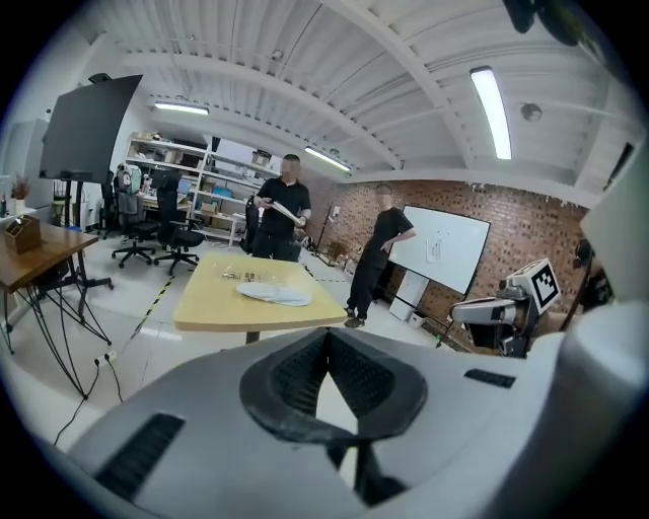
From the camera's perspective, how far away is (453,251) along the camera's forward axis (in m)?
1.556

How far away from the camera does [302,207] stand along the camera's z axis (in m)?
1.499

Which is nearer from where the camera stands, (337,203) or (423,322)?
(423,322)

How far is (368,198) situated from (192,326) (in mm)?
4078

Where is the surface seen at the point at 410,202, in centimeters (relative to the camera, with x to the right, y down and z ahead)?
(167.3, -103.2, 269.9)

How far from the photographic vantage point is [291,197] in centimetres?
140.9

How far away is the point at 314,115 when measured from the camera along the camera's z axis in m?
2.221

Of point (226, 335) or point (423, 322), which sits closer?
point (226, 335)

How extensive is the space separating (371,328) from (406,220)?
1.386 metres

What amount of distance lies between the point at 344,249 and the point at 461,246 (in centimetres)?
289.6

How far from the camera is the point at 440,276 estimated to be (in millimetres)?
1650

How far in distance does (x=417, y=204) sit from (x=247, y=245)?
3.035 meters

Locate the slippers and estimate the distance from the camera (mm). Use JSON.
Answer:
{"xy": [273, 295], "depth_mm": 587}

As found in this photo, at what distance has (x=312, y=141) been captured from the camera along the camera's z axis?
3.214 m

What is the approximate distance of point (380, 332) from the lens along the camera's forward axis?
1767 millimetres

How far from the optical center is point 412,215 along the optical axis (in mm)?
2032

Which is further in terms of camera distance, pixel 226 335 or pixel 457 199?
pixel 457 199

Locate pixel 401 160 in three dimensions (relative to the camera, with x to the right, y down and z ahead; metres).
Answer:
(1.681, -2.084, 2.872)
